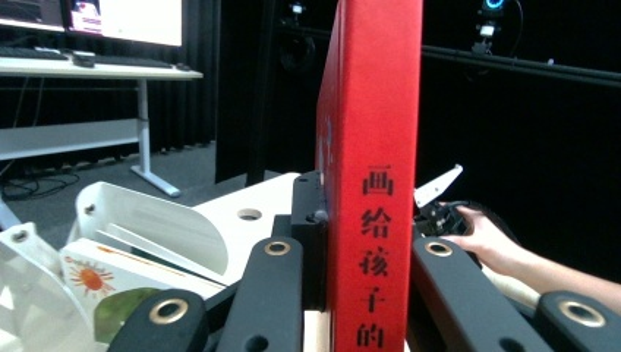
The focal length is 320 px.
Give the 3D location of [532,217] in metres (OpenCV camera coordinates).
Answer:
(0.869, 0.162, 1.237)

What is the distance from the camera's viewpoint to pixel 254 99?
1.770m

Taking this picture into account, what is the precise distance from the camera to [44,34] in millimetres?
1573

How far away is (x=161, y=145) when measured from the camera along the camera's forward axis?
8.416ft

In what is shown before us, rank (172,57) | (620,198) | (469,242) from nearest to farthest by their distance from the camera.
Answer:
(469,242)
(620,198)
(172,57)

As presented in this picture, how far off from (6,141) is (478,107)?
7.005 ft

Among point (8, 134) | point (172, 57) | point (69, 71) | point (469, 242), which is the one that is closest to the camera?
point (469, 242)

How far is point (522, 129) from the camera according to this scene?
1182mm

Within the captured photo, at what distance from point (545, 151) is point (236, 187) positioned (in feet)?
5.767

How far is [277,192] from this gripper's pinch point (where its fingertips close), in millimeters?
606

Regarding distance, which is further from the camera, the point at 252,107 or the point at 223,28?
the point at 252,107

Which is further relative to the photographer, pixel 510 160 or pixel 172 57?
pixel 172 57

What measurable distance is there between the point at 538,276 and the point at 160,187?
2057 mm

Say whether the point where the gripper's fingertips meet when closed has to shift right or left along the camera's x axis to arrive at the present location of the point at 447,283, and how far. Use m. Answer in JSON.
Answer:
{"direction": "right", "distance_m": 0.017}

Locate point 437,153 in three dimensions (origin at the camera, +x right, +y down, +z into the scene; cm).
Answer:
(54.3, -9.9, 136.1)

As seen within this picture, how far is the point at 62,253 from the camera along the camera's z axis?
0.265 metres

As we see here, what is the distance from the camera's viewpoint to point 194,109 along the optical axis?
2.666 metres

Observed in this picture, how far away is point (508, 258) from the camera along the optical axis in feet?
1.386

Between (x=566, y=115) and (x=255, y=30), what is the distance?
1395 mm

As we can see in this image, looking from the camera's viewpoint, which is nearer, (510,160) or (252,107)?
(510,160)

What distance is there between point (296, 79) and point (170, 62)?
1.176m

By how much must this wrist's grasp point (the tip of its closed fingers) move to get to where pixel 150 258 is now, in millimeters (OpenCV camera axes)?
(-151, 65, 165)

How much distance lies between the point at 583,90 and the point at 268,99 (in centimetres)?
137.2

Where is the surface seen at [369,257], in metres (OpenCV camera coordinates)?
(0.010, 0.014, 0.056)

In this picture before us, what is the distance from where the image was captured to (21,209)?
5.369ft

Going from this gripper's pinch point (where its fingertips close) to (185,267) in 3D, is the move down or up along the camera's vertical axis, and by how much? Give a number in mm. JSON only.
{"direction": "down", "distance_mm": 70}

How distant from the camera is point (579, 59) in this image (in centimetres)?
110.3
